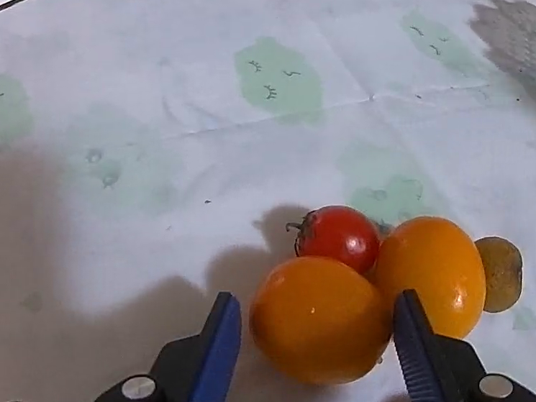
Q: Going by the image alone, is the orange near x=319, y=320 on the right or the left of the small greenish-brown fruit near x=502, y=262?
[A] left [B] right
A: [A] left
Q: To bring the small shiny red tomato near x=339, y=232 to the small greenish-brown fruit near x=502, y=262, should the robot move it toward the left or the right side of the image?
[A] right [B] left
A: [A] right
Q: To reach the orange near x=319, y=320 in this image, which way should the small shiny red tomato near x=339, y=232 go vertically?
[A] down [B] up
A: [A] down
Q: Does the orange near x=319, y=320 measure less than 2.2 centimeters in width?
[A] Yes [B] No
A: [B] No
